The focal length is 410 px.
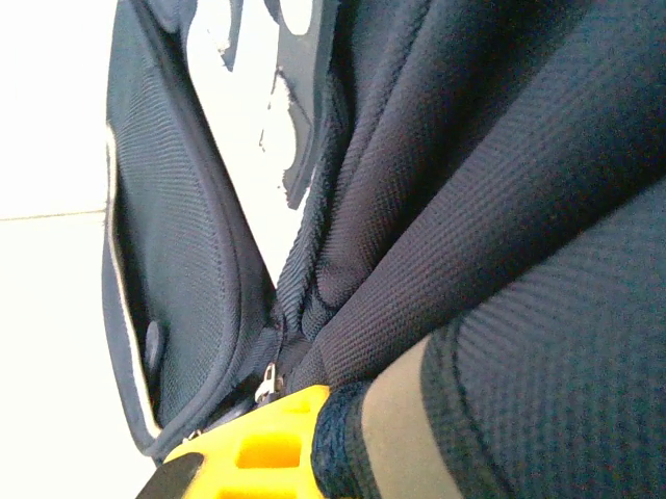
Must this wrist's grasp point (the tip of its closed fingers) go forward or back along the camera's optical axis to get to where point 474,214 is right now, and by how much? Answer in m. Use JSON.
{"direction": "back", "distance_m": 0.035}

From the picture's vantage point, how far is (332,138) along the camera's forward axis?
9.2 centimetres

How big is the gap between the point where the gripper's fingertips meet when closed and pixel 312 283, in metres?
0.03

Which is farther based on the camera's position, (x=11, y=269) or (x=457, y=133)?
(x=11, y=269)

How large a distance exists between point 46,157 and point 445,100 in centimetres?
59.0

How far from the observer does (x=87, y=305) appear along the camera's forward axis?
65.3 cm

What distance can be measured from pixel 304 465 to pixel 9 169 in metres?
0.62

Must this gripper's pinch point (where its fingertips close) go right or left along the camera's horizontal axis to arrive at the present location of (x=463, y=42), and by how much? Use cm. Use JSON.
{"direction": "right", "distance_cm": 2.0}

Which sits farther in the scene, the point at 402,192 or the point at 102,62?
the point at 102,62

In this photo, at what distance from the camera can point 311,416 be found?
0.08m

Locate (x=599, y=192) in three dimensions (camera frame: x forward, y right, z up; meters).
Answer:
(0.049, 0.032, 0.007)

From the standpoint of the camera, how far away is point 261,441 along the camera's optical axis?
71mm

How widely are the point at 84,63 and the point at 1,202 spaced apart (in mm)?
310

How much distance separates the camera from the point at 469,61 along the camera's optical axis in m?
0.07

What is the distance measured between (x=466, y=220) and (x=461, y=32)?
0.03m

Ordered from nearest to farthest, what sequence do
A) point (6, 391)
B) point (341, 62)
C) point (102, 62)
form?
point (341, 62), point (102, 62), point (6, 391)

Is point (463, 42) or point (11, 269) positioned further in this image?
point (11, 269)

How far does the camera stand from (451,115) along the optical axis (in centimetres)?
7.0

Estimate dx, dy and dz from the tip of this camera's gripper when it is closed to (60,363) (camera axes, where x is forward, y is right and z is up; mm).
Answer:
(514, -406, -130)

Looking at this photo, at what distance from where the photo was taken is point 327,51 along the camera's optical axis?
9.2 cm

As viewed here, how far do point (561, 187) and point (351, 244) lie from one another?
46 mm

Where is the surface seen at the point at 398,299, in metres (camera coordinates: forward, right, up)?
(0.072, 0.011, -0.008)

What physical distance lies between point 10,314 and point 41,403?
13.7cm

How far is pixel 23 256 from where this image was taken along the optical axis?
2.051 ft

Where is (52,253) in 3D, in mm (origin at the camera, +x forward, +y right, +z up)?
(648, -447, -1)

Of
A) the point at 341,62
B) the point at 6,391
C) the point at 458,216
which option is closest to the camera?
the point at 458,216

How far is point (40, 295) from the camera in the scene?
621 millimetres
